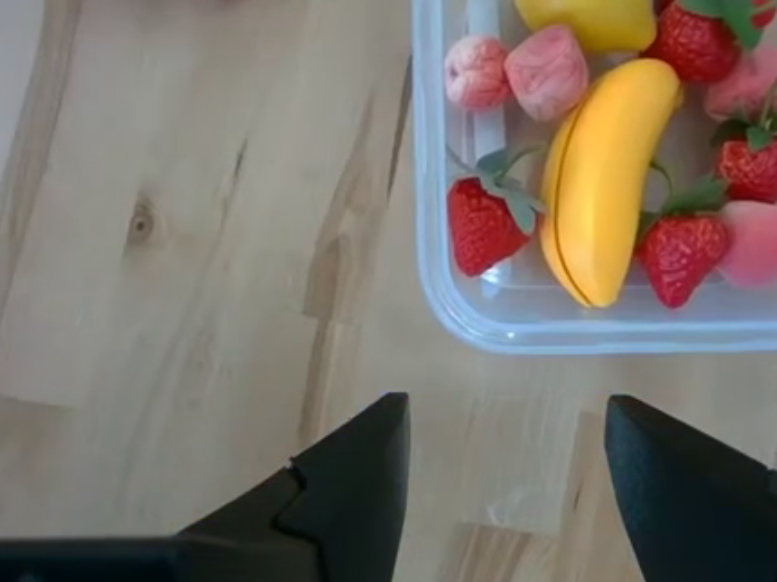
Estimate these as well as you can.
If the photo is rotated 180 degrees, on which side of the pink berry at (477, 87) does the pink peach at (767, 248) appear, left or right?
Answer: left
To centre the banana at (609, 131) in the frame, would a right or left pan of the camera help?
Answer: right
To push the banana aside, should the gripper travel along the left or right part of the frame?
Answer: right
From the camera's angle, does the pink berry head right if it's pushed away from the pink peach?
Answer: no
